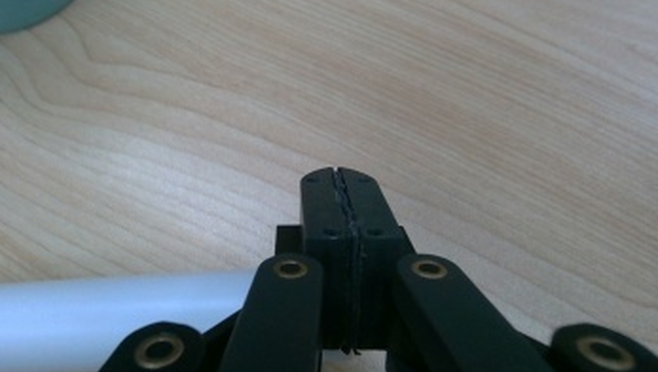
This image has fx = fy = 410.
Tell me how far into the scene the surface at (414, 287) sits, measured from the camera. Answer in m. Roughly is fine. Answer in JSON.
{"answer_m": 0.07}
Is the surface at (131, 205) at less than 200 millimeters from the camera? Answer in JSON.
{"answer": true}
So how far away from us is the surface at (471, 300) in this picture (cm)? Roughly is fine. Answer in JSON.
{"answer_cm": 6}
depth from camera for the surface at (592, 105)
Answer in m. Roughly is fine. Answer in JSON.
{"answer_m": 0.16}
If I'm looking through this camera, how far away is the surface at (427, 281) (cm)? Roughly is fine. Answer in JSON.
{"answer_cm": 7}
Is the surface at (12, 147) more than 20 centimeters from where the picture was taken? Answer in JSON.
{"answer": false}
